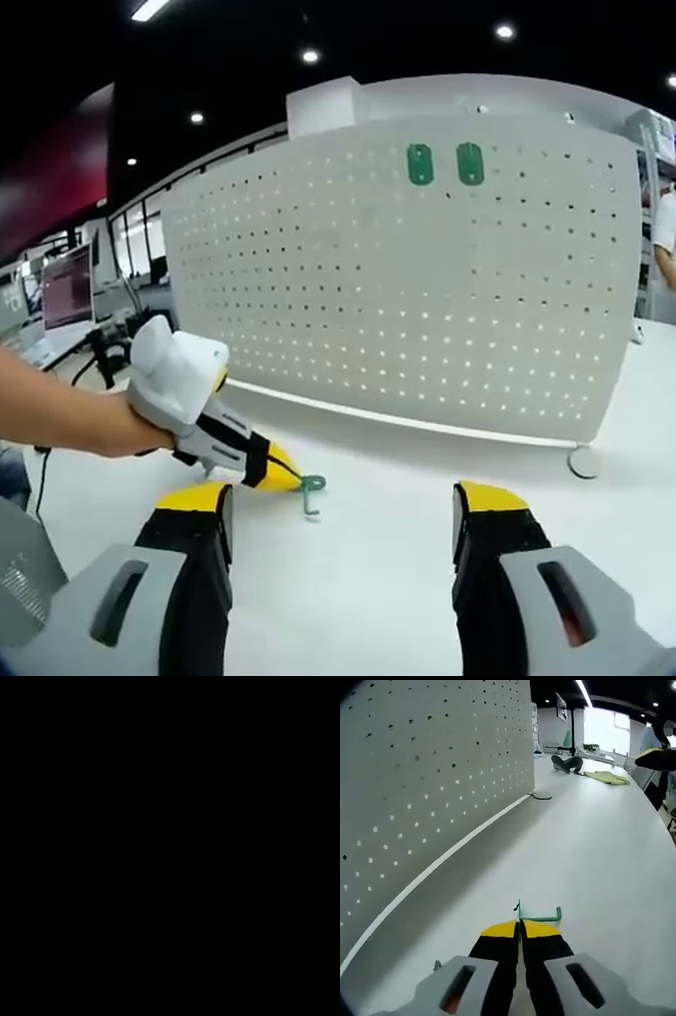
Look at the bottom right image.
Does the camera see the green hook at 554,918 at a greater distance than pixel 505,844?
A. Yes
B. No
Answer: B
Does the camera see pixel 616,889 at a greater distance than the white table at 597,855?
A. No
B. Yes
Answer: A
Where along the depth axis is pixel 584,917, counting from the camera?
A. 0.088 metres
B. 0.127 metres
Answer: B
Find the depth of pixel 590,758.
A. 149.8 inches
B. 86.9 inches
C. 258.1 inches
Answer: B
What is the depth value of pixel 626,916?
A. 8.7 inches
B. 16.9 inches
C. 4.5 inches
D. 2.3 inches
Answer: C
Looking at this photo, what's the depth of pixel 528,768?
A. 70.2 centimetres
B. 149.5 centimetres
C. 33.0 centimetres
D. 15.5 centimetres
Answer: C
